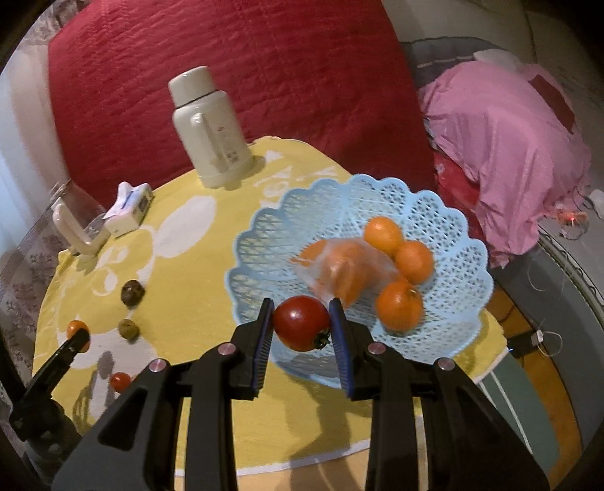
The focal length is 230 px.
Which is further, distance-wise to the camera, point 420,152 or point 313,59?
point 420,152

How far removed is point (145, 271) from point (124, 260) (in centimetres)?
8.7

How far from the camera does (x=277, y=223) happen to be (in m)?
0.235

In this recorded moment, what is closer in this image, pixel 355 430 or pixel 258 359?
pixel 258 359

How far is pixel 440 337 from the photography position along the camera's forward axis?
13.4 cm

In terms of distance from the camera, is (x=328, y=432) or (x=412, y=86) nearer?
(x=328, y=432)

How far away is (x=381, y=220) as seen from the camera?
0.711ft

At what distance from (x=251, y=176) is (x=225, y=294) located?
0.259m

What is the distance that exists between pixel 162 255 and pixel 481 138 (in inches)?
44.30

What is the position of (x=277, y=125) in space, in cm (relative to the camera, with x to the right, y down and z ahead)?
(-8.8, -48.9, 84.5)

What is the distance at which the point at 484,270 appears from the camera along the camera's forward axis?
13.7 centimetres

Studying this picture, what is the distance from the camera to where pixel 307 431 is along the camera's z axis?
0.131 meters

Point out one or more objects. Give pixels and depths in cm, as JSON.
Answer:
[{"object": "red tomato", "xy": [301, 322], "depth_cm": 10.7}, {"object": "blue basket", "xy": [464, 261], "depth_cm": 16.5}]

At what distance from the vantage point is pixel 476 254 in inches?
6.03

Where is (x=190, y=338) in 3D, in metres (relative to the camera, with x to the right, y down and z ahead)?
(-0.114, 0.096, 0.212)

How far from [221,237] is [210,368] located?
269mm

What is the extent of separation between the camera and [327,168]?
0.394 meters

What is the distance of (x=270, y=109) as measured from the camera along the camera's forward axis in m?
0.811
